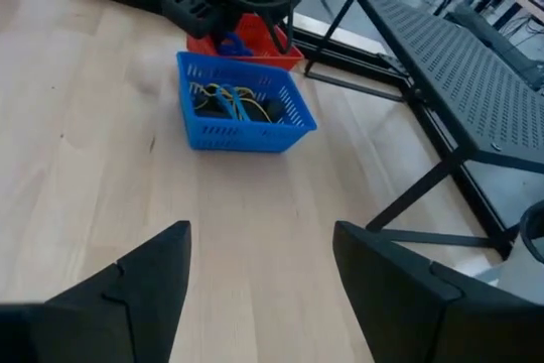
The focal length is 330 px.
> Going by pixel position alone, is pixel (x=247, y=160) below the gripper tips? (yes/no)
no
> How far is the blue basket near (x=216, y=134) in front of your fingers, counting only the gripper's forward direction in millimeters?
252 mm
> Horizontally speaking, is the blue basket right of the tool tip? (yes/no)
no
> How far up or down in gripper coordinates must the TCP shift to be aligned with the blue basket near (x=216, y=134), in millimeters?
down: 23 mm
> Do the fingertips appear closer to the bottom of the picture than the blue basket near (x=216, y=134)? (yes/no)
yes
